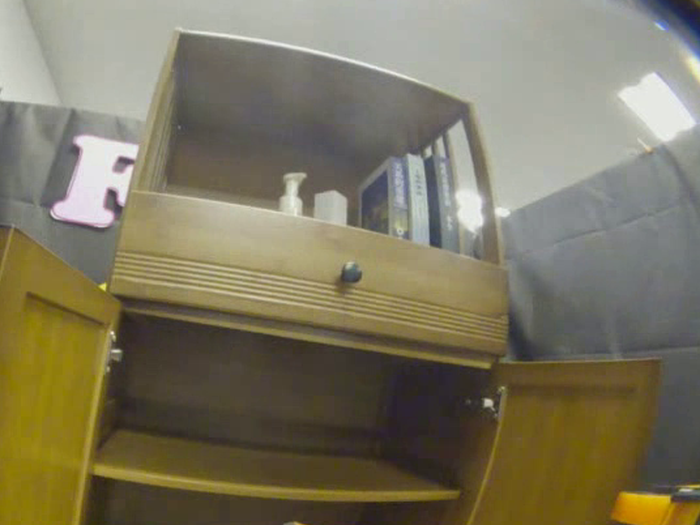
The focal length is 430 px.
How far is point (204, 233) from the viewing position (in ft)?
1.686

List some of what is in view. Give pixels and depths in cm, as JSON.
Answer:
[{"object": "shoe cabinet", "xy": [298, 401], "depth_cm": 85.8}]

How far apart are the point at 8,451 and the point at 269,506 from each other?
78.8cm

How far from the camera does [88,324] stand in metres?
0.344

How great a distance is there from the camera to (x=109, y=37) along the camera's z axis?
1.577 metres

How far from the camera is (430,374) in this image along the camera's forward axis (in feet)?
2.656

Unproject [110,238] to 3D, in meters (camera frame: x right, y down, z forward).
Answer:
(-0.609, -0.088, 0.950)

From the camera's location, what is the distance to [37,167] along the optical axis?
88.7 centimetres

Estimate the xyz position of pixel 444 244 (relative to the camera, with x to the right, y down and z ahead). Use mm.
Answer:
(189, -43, 806)

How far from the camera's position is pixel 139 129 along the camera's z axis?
109.5 cm

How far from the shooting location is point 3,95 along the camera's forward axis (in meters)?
0.940

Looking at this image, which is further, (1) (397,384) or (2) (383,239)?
(1) (397,384)

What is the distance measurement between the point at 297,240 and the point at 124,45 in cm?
190.4

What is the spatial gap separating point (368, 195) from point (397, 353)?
476 mm

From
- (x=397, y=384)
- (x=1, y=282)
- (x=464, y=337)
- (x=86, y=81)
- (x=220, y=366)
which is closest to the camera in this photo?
(x=1, y=282)

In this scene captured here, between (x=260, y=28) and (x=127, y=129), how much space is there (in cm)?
104.5

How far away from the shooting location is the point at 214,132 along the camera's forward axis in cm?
94.4
